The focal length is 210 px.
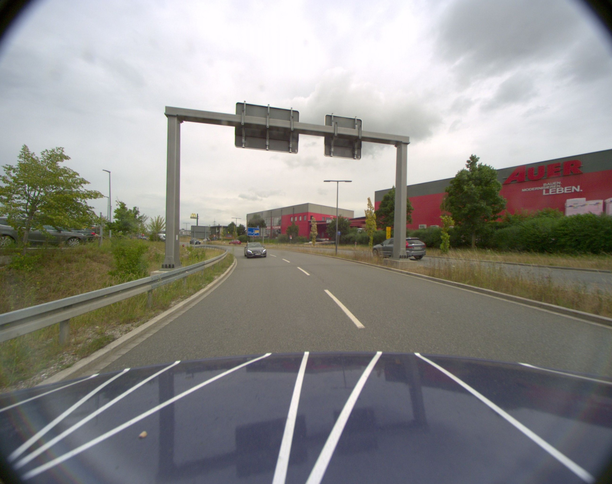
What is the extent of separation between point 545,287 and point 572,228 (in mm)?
17005

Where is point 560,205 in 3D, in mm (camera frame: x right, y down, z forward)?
(31895, -4835, 27035)

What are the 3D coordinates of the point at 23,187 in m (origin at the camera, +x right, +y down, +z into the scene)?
(-10.61, -2.11, 8.04)

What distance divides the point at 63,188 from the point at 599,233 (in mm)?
28896

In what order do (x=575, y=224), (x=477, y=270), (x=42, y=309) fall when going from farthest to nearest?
(x=575, y=224) → (x=42, y=309) → (x=477, y=270)

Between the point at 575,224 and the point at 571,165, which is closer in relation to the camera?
the point at 575,224

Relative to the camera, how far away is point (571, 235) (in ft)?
49.4

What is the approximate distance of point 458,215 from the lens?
2155 cm

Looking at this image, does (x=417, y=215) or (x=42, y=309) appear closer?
(x=42, y=309)

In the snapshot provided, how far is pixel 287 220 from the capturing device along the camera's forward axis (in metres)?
71.7

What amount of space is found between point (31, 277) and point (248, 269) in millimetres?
8612

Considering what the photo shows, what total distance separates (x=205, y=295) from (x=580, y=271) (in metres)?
14.8

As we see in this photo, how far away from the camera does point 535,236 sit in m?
16.6

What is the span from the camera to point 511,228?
63.2ft

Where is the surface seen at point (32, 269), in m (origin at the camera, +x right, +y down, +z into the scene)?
(-11.13, 1.00, 8.71)

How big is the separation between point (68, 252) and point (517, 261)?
23881mm

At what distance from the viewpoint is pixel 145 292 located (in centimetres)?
487

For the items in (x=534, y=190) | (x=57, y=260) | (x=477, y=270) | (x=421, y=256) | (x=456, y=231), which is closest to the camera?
(x=477, y=270)

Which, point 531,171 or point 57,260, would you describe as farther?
point 531,171

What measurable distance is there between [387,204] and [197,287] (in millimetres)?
29874

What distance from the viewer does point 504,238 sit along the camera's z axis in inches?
754

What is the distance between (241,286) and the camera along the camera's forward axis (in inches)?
330

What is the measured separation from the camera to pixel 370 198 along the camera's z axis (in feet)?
89.6
